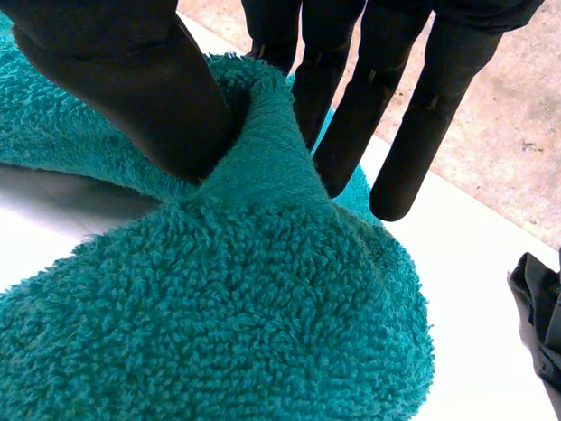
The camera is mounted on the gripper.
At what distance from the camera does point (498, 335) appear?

Its depth is about 23.4 cm.

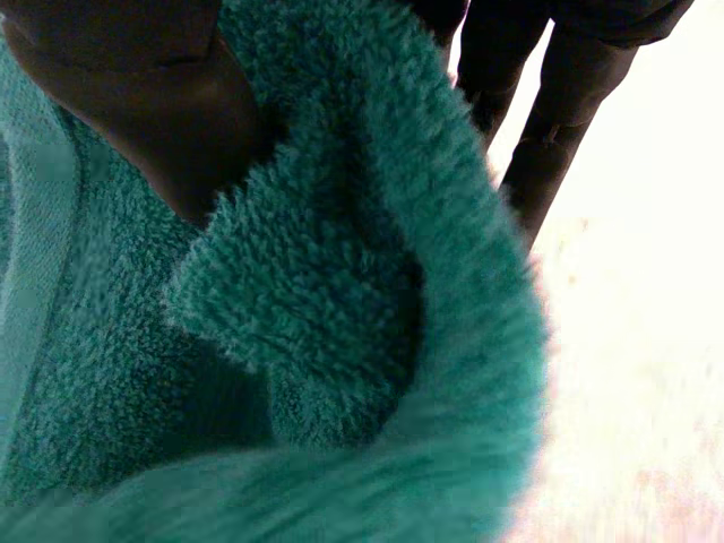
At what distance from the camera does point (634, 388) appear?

Its depth is about 52.3 cm.

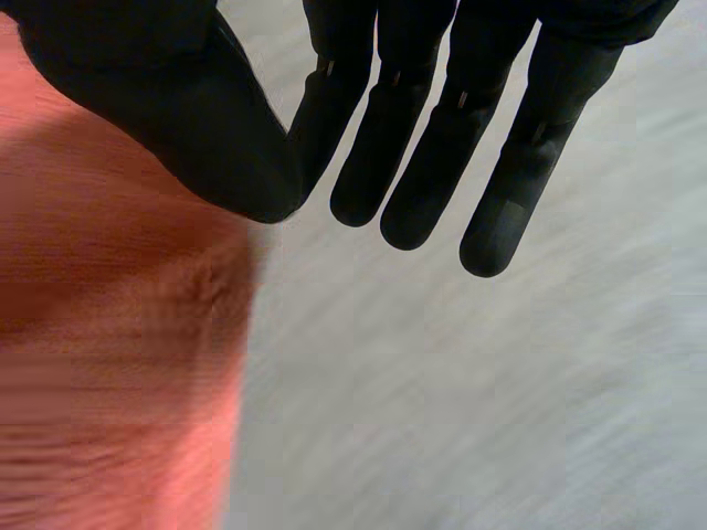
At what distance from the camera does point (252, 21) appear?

Its depth is about 52.1 cm.

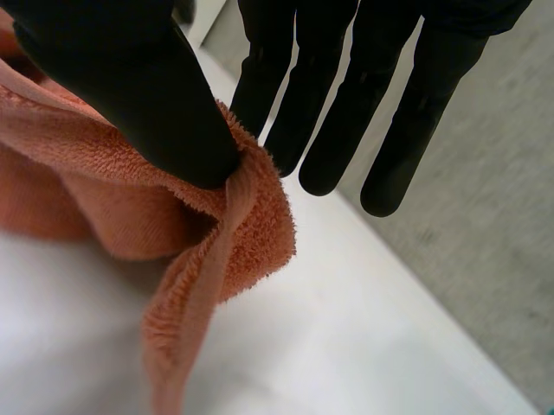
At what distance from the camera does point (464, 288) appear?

Its depth is about 61.9 cm.

